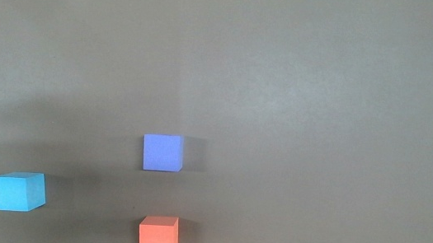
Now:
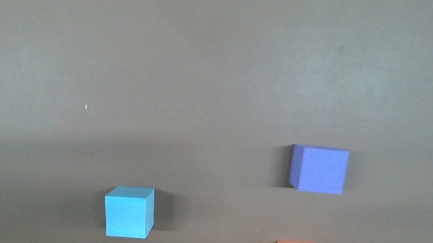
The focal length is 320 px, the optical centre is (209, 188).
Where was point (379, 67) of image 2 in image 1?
[212, 70]
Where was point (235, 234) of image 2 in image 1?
[112, 210]
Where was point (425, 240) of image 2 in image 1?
[269, 213]
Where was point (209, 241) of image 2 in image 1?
[91, 217]
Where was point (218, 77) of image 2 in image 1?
[87, 82]
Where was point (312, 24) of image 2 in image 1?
[155, 38]
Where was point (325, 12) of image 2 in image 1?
[164, 29]
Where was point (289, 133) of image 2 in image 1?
[146, 125]
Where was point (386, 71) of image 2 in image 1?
[217, 73]
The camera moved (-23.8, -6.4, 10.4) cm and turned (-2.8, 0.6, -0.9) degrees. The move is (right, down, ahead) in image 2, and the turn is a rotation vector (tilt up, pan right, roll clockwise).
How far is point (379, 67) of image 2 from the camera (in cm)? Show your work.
In image 1: (212, 70)
Lens distortion: small
With the camera's turn undone = (212, 70) rotated by (2.8, -0.6, 0.9) degrees = (211, 52)
Shift in x = 211 - 379 = -168 px
Pixels from centre = 211 - 209 = 2 px
Depth = (focal length * move right - pixels from centre * move ahead) / shift = (320 * (-23.8) - 2 * 10.4) / (-168) = (-7616 - 20.8) / (-168) = -7636.8 / (-168) = 45.5 cm
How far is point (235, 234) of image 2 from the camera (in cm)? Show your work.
In image 1: (112, 210)
Lens distortion: small
With the camera's turn undone = (112, 210) rotated by (2.8, -0.6, 0.9) degrees = (108, 193)
Shift in x = 108 - 235 = -127 px
Pixels from centre = 108 - 209 = -101 px
Depth = (focal length * move right - pixels from centre * move ahead) / shift = (320 * (-23.8) - (-101) * 10.4) / (-127) = (-7616 - (-1050.4)) / (-127) = -6565.6 / (-127) = 51.7 cm
